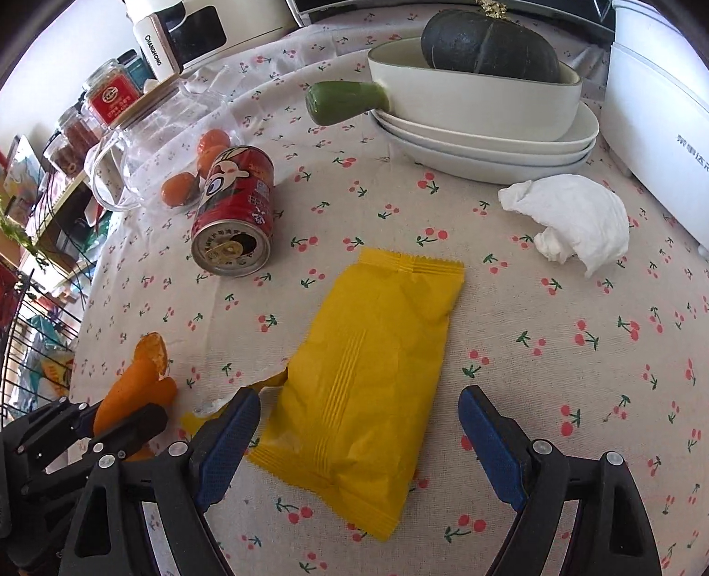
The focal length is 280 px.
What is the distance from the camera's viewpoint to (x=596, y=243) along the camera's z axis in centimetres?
9.6

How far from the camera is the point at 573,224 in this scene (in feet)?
0.337

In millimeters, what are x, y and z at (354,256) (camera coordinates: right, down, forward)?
(0, -18, 158)

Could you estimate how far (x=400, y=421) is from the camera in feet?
0.308

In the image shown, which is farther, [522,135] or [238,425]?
[522,135]

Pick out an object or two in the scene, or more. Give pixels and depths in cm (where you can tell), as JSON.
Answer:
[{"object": "wire rack", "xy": [18, 313]}, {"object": "torn yellow snack wrapper", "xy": [372, 359], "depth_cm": 10.6}, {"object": "crumpled white tissue", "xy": [571, 220], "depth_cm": 10.4}, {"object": "white electric pot", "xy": [672, 128]}, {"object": "red drink can", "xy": [234, 207], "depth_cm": 14.2}]

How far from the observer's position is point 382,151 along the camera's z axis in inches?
8.12

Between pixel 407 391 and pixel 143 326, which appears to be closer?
pixel 407 391

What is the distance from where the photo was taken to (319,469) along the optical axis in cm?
9.2

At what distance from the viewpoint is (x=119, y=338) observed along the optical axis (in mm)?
178

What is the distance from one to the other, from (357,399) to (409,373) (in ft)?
0.073

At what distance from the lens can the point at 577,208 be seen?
103mm

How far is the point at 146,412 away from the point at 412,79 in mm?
227

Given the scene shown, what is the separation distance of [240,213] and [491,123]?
14.2cm

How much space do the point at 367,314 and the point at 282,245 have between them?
8.7 centimetres

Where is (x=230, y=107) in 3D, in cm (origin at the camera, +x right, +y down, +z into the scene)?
(-14.8, -22.0, 26.7)

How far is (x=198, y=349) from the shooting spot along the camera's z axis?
15.2 cm

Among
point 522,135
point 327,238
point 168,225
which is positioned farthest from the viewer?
point 168,225
